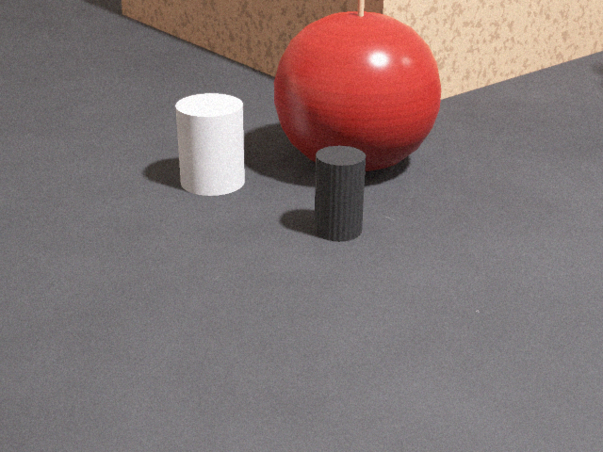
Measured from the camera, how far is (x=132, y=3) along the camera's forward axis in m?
0.57

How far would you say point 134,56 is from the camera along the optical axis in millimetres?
495

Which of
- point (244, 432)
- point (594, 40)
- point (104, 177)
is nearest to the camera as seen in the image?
point (244, 432)

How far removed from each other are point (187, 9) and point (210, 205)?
0.23 m

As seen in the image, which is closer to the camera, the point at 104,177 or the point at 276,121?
the point at 104,177

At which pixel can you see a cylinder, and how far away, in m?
(210, 143), 0.320 m

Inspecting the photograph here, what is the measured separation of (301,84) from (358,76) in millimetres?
23

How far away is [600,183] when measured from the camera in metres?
0.34

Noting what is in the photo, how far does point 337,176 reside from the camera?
0.29 m

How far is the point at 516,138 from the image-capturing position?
387 mm

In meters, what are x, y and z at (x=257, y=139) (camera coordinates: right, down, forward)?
(-0.020, -0.040, 0.383)

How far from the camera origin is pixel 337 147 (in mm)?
298

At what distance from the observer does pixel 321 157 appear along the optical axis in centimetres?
29.0

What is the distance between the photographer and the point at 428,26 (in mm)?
407

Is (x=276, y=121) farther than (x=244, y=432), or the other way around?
(x=276, y=121)

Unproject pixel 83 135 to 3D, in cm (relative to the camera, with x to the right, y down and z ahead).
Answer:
(-10.2, -4.2, 38.5)

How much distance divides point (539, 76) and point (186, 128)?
23.9 cm

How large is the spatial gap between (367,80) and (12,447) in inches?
7.13
